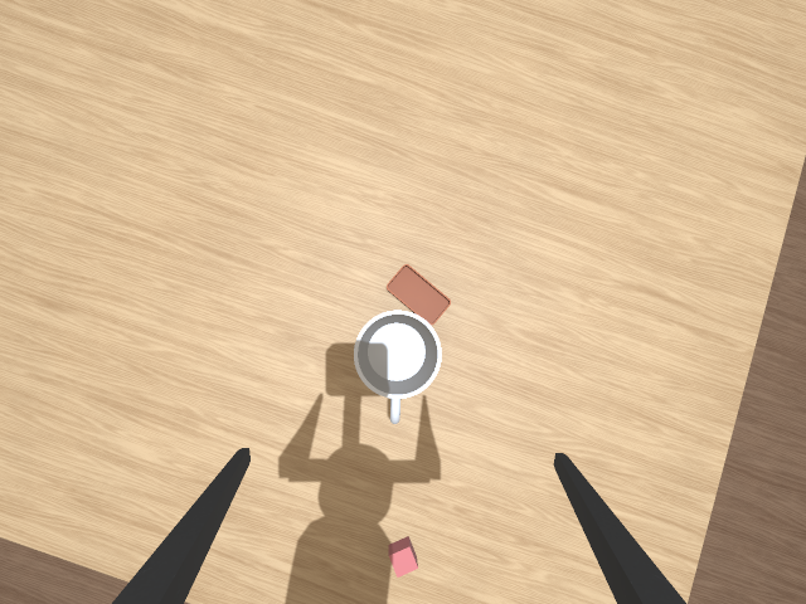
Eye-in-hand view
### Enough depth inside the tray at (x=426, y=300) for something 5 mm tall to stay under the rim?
yep

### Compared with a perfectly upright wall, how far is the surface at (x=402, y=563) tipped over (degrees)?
90

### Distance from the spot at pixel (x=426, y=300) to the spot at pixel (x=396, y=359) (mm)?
78

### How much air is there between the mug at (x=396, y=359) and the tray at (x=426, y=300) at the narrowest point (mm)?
10

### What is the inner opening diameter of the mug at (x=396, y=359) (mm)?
78

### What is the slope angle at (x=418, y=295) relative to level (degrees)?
0

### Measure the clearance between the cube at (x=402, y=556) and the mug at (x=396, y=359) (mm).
135

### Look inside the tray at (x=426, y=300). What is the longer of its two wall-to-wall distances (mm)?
68

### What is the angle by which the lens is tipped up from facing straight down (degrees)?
5

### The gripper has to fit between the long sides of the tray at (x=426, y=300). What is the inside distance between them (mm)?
35

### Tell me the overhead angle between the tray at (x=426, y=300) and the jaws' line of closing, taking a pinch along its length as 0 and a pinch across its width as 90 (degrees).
39

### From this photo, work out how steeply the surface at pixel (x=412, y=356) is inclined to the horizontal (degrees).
0

